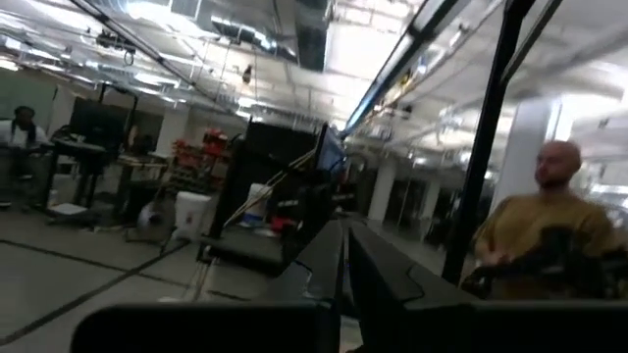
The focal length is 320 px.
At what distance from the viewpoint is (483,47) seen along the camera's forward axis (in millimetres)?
3006

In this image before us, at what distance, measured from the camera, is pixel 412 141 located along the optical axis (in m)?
4.449

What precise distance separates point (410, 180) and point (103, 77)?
4539 mm

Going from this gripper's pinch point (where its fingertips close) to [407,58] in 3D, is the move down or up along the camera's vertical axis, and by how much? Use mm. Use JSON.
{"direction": "up", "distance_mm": 1159}

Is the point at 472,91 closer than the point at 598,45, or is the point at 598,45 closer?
the point at 598,45

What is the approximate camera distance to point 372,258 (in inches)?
3.03

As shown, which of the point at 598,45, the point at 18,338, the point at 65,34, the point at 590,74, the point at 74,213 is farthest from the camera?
the point at 65,34

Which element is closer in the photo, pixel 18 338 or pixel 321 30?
pixel 18 338

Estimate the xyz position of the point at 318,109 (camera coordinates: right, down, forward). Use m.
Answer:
(0.026, -1.013, 4.573)

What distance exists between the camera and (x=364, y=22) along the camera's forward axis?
3.091 m

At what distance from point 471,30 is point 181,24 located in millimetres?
2819

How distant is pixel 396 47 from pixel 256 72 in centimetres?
211.4

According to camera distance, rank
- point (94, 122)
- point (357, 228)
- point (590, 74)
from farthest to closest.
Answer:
point (94, 122), point (590, 74), point (357, 228)

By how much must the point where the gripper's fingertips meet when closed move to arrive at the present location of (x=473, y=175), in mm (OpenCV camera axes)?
(334, -30, 585)

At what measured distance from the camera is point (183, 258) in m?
2.923

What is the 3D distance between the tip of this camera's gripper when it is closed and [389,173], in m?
4.497

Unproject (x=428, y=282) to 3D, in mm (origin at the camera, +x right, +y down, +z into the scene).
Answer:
(23, 21, 65)

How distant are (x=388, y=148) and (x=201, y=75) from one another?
9.221ft

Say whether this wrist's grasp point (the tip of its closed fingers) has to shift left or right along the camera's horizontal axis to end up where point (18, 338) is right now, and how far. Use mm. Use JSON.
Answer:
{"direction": "left", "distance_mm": 1561}

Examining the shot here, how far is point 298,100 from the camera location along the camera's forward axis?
4531mm

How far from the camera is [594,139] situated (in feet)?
9.748

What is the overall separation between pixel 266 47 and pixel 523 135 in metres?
2.901

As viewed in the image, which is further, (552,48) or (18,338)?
(552,48)

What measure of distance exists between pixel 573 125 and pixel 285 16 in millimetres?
3047

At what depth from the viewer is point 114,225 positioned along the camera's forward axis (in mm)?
3326

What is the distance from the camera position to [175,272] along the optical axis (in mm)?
2651

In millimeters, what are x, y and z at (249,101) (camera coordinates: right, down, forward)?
(-961, -1128, 4572)
